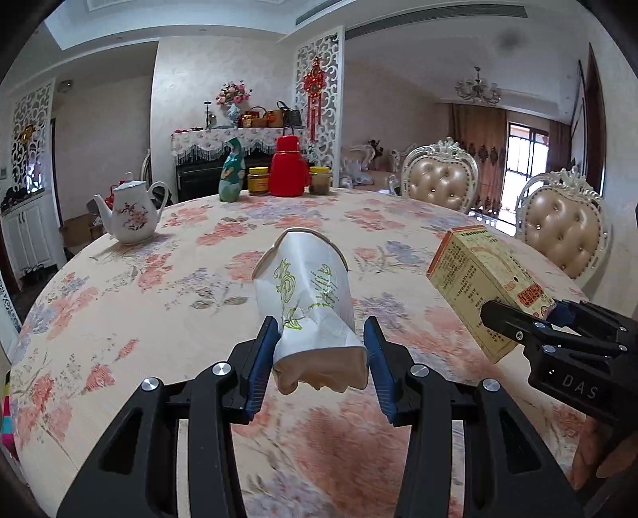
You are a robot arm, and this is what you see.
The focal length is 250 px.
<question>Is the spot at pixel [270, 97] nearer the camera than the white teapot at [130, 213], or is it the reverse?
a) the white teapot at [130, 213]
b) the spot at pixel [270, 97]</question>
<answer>a</answer>
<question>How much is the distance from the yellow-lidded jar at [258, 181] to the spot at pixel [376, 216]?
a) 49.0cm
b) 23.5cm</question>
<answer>a</answer>
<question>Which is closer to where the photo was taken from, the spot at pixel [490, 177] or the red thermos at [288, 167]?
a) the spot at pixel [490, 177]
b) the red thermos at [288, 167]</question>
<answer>b</answer>
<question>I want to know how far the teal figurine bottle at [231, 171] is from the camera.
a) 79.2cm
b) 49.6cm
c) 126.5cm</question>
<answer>a</answer>
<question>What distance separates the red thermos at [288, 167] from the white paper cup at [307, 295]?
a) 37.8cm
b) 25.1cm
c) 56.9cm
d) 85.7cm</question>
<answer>d</answer>
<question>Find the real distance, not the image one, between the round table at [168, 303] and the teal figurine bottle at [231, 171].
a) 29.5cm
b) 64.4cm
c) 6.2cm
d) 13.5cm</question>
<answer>b</answer>
